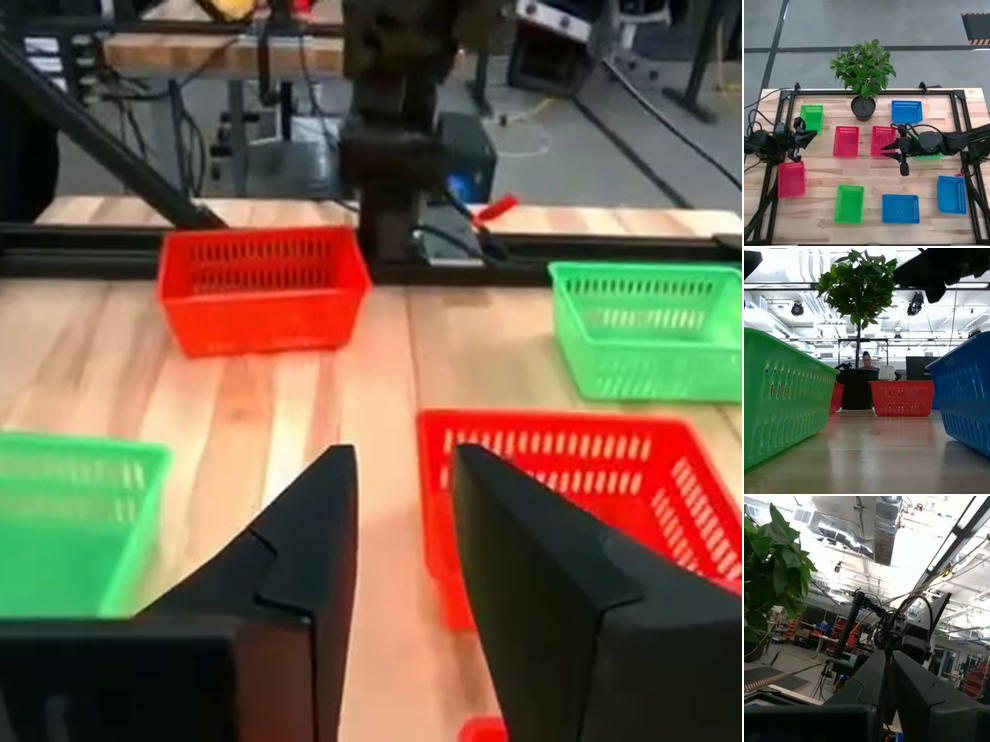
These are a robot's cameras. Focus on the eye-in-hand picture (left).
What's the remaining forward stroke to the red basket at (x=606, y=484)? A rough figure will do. ~10 inches
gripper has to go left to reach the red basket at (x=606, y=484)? no
